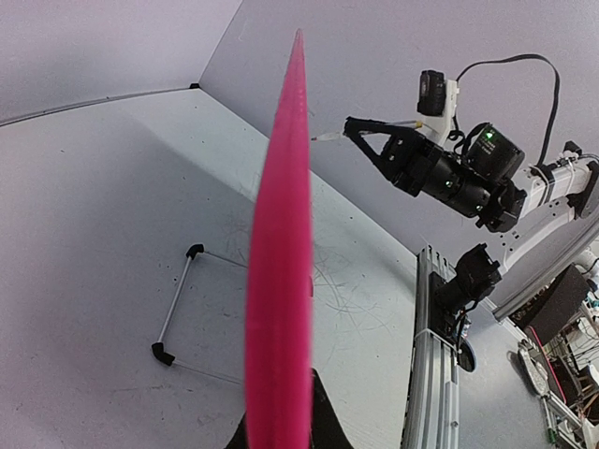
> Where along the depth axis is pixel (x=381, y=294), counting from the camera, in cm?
54.1
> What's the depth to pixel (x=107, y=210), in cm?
35.2
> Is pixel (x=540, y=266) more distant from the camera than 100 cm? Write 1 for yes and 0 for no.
0
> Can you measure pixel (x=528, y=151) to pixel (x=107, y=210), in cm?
82.1
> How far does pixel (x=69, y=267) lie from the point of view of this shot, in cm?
27.3
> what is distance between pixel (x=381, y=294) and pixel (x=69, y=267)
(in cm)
48.0
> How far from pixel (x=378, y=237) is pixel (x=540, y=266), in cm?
48.8
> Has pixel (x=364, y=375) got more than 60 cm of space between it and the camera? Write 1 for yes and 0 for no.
0
